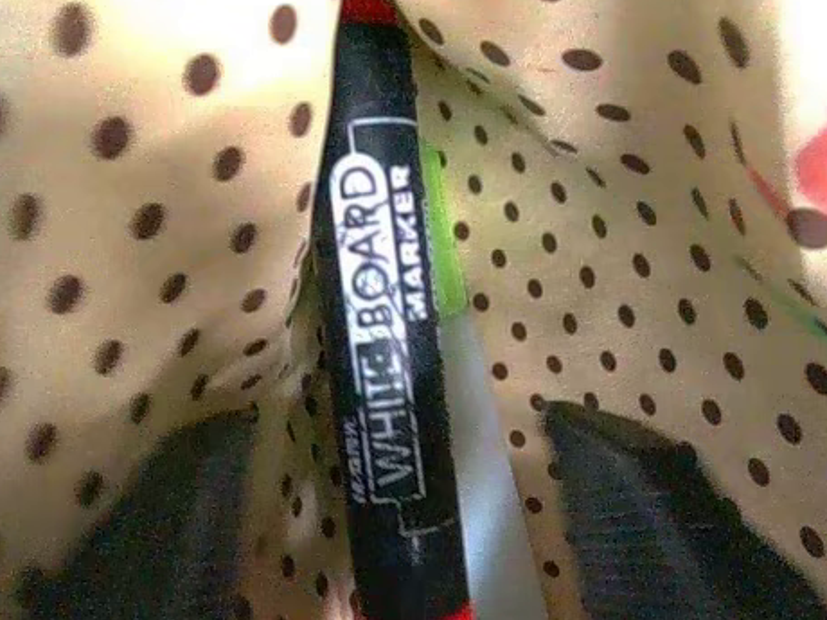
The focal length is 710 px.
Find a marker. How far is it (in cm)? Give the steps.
Pixel: (371, 221)
Edges: (333, 402), (442, 390)
Apparent size = √((442 − 333)² + (402 − 390)²) = 110 px
Actual size ≈ 1.8 cm
Depth = focal length × actual size / apparent size = 710 × 1.8 / 110 = 11.6 cm
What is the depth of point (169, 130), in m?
0.069
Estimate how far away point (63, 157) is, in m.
0.062
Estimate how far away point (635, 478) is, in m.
0.078
